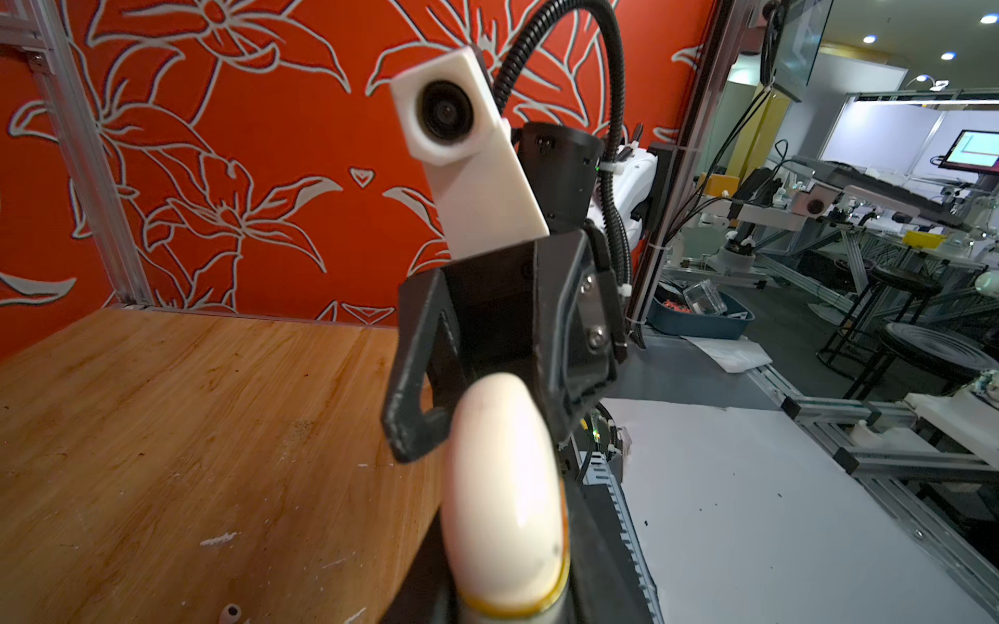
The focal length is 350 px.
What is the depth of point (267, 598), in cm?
30.4
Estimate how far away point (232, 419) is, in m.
0.457
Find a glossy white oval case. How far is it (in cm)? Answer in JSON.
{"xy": [504, 523], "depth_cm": 6.0}
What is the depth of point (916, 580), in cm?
39.1
